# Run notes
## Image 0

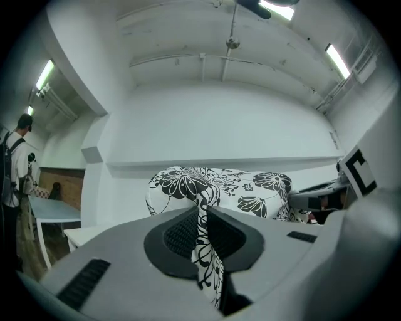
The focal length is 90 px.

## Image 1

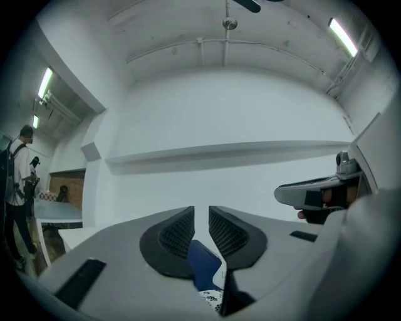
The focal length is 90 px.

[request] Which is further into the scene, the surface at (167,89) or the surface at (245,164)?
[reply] surface at (167,89)
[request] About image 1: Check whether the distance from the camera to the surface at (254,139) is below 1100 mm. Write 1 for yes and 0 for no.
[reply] 1
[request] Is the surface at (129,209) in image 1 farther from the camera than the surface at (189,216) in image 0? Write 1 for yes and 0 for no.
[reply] 1
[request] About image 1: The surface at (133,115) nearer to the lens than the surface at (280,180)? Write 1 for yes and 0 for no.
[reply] 0
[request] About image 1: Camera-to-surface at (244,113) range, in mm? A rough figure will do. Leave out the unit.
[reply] 767
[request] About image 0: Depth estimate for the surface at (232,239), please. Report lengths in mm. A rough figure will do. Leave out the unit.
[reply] 61
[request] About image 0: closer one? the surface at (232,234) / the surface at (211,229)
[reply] surface at (232,234)
